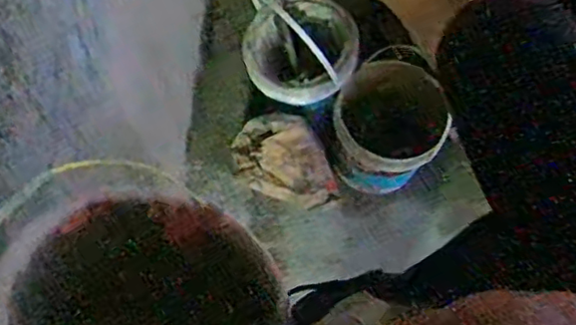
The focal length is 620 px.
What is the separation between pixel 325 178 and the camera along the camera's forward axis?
142.2 centimetres

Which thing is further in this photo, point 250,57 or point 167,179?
point 250,57

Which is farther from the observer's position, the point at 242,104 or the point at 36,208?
the point at 242,104

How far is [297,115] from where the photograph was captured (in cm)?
143.8

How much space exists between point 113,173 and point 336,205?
82.8 centimetres

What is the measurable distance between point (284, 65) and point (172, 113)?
11.33 inches

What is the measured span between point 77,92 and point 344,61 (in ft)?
2.427

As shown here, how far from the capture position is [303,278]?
54.95 inches

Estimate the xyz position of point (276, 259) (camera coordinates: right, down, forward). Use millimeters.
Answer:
(-26, 222, 1404)

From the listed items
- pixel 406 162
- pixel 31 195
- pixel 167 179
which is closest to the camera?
pixel 31 195

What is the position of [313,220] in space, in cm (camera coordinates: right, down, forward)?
(5.7, 13.1, 138.4)

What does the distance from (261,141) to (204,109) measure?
0.636 ft

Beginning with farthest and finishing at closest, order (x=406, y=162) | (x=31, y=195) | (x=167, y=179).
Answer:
(x=406, y=162) > (x=167, y=179) > (x=31, y=195)

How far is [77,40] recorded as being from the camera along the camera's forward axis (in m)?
0.745

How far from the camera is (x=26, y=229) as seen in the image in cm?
59.0

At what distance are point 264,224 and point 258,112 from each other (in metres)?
0.267

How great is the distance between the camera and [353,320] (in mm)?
597

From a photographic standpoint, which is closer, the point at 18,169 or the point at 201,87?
the point at 18,169

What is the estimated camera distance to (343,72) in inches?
53.88

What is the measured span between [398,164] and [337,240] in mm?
218

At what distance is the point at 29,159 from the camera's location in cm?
65.2

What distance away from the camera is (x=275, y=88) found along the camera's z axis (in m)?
1.443

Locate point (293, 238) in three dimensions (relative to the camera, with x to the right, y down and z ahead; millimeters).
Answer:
(12, 173, 1400)
